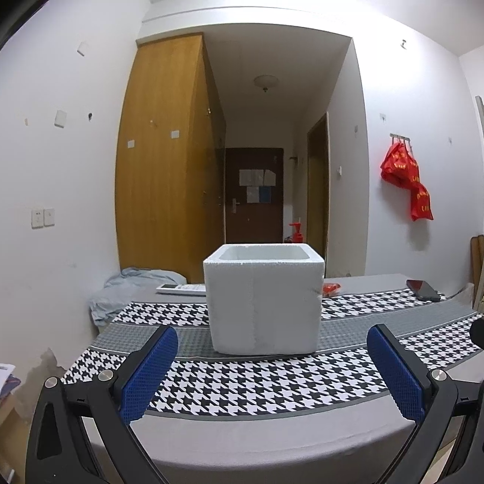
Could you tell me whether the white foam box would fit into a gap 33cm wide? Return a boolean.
True
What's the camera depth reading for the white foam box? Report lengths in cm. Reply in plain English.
It's about 33.1cm away.
